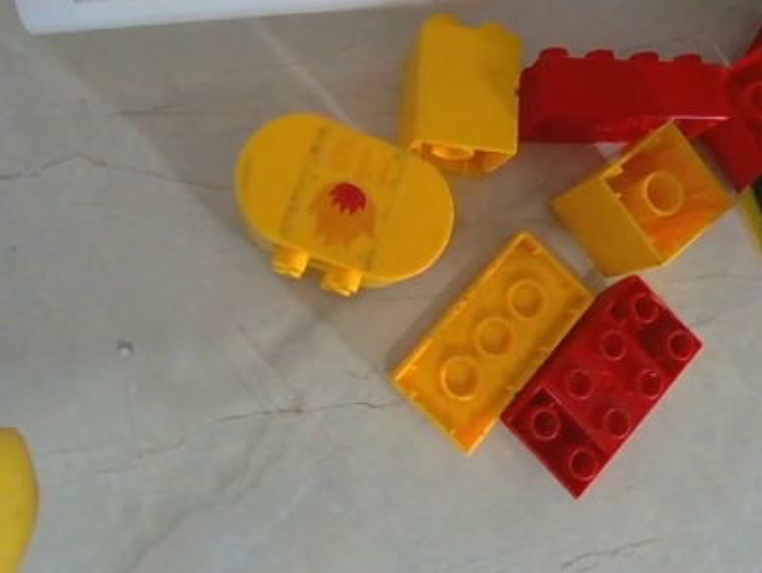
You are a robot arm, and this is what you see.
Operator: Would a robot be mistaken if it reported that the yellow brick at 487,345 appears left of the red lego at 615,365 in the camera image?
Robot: No
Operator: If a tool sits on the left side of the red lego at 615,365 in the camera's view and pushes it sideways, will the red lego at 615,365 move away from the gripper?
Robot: Yes
